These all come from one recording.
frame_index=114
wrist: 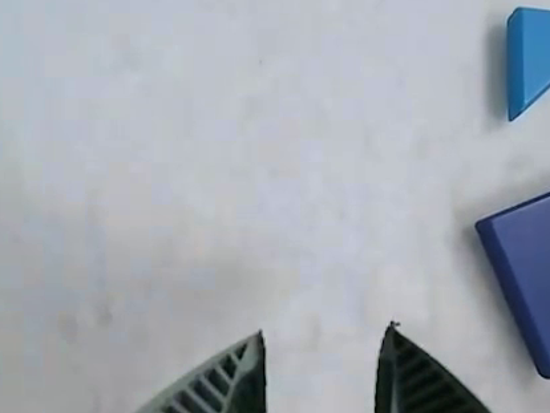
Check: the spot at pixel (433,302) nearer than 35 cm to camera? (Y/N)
Y
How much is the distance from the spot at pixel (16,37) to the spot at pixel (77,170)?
4.1 cm
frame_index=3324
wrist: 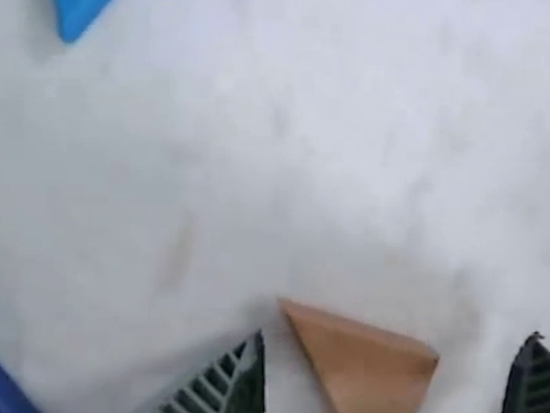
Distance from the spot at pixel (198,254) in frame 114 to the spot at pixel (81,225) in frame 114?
3.2 cm
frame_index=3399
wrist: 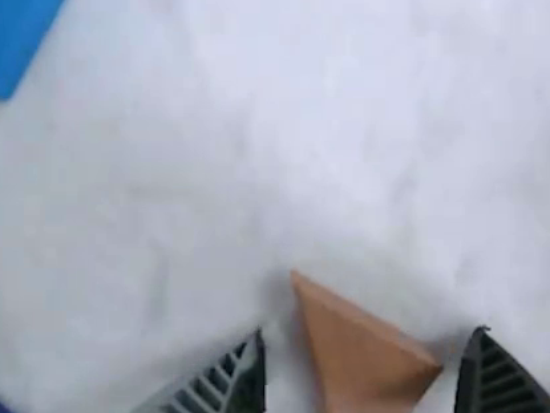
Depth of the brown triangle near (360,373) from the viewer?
10.8 cm
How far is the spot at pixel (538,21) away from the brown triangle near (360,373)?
6.9 cm
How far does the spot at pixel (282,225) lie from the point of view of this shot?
10.9 cm
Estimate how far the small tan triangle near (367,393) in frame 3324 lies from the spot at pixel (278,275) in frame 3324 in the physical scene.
2.9 cm
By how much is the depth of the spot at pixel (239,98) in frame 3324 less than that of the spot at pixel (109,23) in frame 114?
6.4 cm
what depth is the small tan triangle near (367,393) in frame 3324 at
11.4 cm
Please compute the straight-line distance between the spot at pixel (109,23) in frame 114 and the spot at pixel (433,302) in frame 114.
12.1 cm
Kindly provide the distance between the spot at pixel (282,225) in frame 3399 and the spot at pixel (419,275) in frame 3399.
2.8 cm
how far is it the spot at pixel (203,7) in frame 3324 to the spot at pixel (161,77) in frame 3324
1.4 cm
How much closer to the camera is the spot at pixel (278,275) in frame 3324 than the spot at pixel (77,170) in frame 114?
4.9 cm
